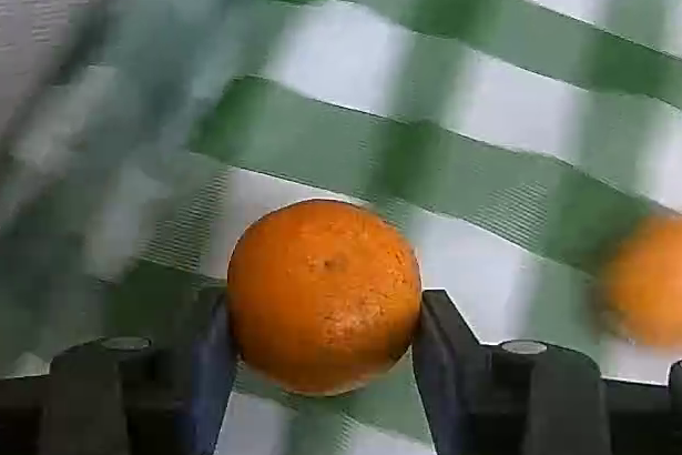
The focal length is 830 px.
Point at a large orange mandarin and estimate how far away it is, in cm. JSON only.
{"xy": [324, 282], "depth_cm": 13.8}
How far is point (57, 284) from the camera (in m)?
0.180
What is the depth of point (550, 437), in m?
0.079
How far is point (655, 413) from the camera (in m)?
0.091
